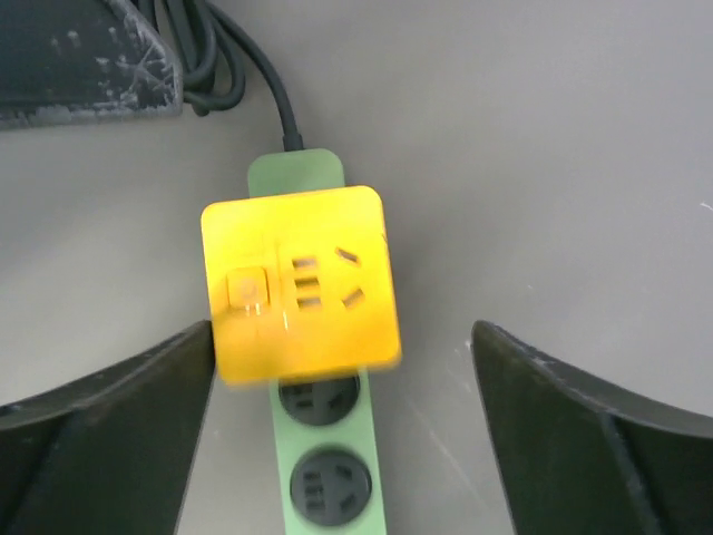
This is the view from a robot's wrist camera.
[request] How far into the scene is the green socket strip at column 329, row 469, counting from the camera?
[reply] Approximately 0.195 m.
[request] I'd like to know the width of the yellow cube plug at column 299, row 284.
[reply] Approximately 0.058 m.
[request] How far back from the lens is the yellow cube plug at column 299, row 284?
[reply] Approximately 0.140 m.
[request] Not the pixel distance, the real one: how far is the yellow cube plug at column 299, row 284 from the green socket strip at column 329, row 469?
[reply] Approximately 0.101 m.
